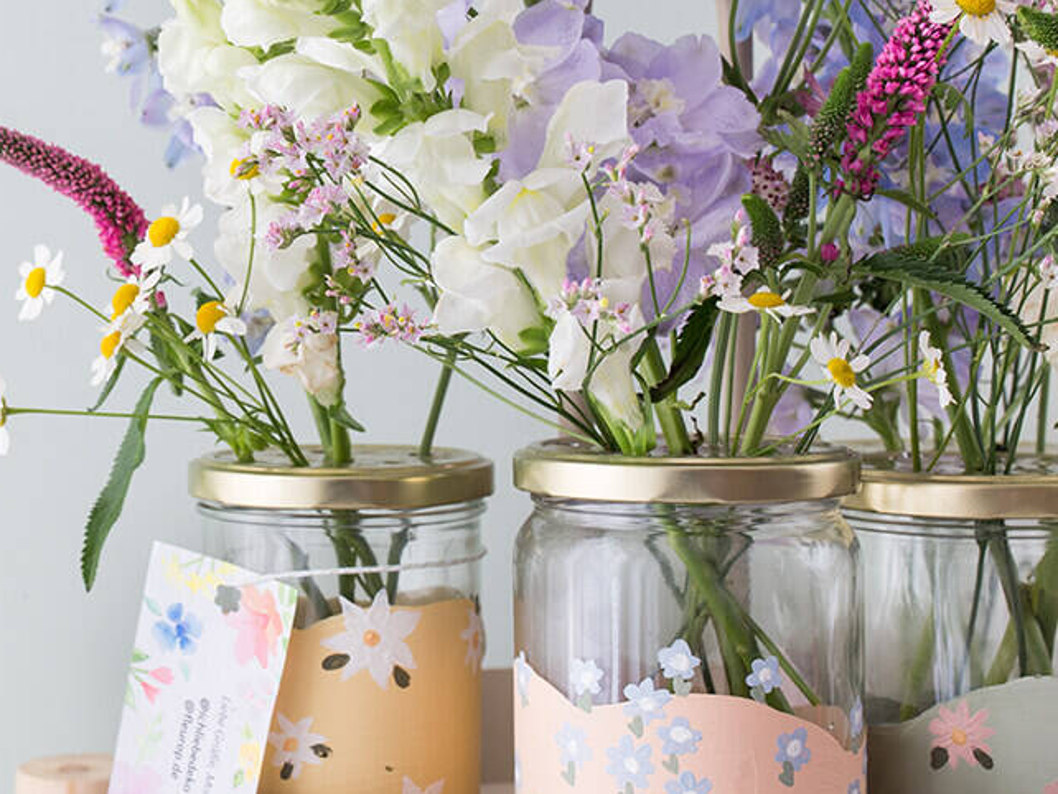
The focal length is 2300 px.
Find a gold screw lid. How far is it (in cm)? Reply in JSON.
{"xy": [681, 475], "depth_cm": 55.1}
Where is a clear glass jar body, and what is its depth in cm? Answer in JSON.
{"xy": [676, 595], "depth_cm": 57.0}
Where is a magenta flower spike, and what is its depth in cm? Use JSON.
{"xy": [51, 173], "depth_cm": 61.9}
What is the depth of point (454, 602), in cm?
64.6
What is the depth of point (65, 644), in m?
0.861
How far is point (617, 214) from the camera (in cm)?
55.6
